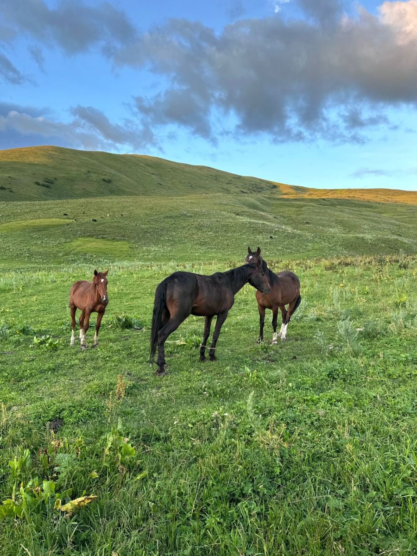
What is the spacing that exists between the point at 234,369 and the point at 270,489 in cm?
405

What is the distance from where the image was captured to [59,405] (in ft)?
15.6

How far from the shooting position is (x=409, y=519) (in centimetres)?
245

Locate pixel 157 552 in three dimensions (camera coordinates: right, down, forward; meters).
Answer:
(-0.38, 2.07, 2.33)

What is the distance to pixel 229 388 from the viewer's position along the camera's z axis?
228 inches

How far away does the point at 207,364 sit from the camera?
24.6 ft

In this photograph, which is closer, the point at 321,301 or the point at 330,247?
the point at 321,301

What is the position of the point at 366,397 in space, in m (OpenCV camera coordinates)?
(2.38, 1.80, 4.65)

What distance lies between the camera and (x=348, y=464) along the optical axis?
3090 millimetres

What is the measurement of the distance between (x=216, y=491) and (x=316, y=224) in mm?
62479

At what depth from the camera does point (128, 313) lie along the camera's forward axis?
13078 millimetres

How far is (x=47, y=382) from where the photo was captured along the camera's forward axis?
6.57m

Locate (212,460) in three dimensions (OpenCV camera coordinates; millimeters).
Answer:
(47, 1945, 3289)

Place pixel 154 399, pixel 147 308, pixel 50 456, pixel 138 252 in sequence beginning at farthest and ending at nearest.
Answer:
pixel 138 252
pixel 147 308
pixel 154 399
pixel 50 456

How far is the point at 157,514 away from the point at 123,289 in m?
15.8

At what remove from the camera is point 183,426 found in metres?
4.23

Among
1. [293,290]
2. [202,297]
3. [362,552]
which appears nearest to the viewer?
[362,552]

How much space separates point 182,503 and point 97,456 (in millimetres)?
1227

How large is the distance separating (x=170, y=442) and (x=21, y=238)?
42.3m

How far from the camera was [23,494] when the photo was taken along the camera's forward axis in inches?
104

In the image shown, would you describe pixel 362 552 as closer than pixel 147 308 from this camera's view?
Yes

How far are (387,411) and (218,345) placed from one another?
5403mm

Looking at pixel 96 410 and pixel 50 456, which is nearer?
pixel 50 456
